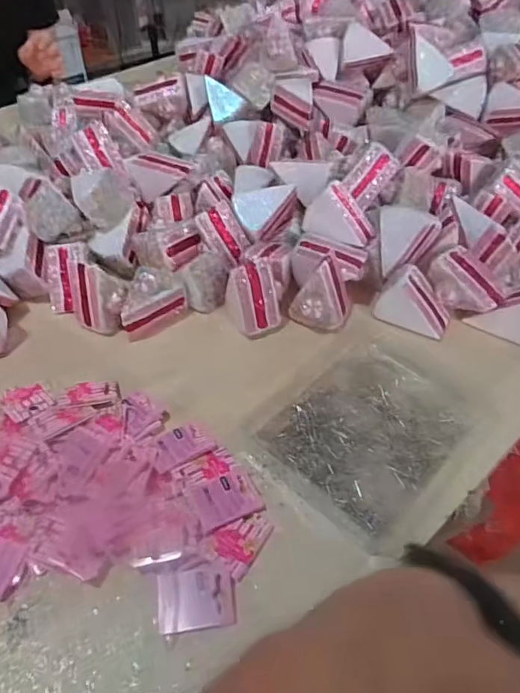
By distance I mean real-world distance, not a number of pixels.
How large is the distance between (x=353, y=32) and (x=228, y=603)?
89.8cm

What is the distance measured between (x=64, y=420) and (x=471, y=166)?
66.2 centimetres

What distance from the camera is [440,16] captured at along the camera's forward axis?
0.985m

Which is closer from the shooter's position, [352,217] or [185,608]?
[185,608]

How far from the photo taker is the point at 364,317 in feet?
2.144

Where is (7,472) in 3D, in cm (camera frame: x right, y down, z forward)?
(-24.6, 12.2, 49.1)

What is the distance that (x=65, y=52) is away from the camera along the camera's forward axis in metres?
2.364

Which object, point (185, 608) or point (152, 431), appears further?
point (152, 431)

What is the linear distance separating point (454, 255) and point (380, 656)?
57.1 centimetres

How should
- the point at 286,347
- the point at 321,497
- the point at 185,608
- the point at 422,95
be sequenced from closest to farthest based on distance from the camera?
the point at 185,608
the point at 321,497
the point at 286,347
the point at 422,95

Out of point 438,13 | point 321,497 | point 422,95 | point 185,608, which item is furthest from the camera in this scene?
point 438,13

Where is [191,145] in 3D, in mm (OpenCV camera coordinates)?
(-121, -356, 895)

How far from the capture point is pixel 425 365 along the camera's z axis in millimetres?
596

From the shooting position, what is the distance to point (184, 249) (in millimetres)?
697

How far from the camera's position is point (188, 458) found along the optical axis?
50.6cm

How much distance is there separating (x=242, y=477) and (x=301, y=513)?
6.7 centimetres

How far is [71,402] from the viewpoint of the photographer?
1.818 ft

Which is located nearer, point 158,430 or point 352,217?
point 158,430

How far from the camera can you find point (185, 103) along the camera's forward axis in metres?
0.936

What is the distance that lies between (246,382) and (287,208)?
0.844 feet

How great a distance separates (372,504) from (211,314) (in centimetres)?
31.9

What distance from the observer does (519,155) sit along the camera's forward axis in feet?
2.546

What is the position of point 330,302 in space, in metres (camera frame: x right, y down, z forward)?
(0.086, -0.054, 0.615)
